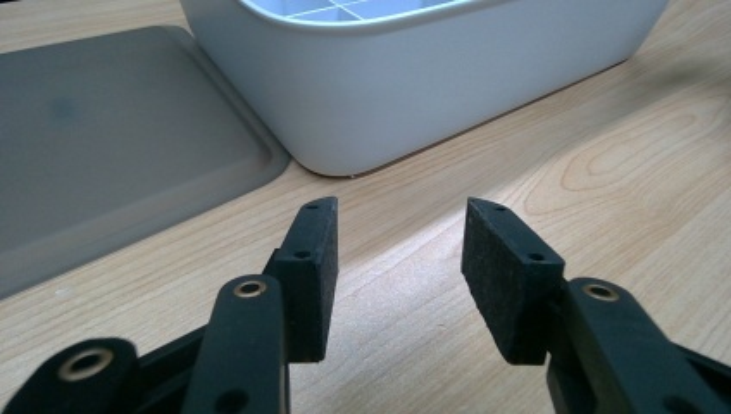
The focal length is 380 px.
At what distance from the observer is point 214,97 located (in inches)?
9.57

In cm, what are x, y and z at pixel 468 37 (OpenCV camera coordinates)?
(4.5, -7.5, 16.4)

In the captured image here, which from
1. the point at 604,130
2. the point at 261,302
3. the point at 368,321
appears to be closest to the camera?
the point at 261,302

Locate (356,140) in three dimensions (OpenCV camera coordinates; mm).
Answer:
(-4, -31, 172)

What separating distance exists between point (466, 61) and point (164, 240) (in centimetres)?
15.9

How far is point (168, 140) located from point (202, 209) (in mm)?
63

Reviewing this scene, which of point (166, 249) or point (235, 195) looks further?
point (235, 195)

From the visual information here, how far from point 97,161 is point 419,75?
0.570 ft

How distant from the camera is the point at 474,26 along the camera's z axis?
0.162 m

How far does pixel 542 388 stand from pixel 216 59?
256mm

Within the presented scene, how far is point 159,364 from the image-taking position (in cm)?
6.3

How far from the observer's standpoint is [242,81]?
8.36 inches

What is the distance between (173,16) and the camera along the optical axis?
33.8 centimetres

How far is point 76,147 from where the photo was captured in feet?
0.676

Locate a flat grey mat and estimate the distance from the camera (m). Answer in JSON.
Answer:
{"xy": [102, 137], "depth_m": 0.213}

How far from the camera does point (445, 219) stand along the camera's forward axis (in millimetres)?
174

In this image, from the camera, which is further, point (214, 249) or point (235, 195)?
point (235, 195)

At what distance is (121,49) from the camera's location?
288 millimetres
